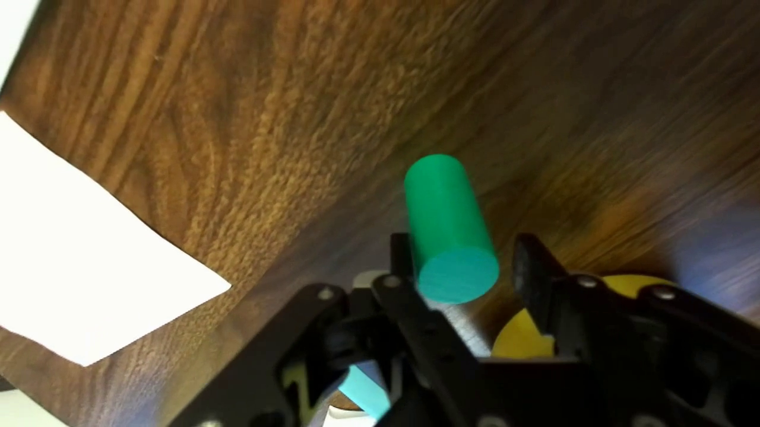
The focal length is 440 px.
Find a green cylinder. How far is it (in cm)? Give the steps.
Position in the image: (448, 214)
Edges: (410, 235), (484, 223)
Size in the image = √((484 − 410)² + (235 − 223)²) = 75 px
True size ≈ 2.6 cm
Distance from the camera = focal length × true size / size in the image = 440 × 2.6 / 75 = 15.3 cm
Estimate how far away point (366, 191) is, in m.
0.198
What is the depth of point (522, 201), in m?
0.206
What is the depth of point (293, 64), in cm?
16.0
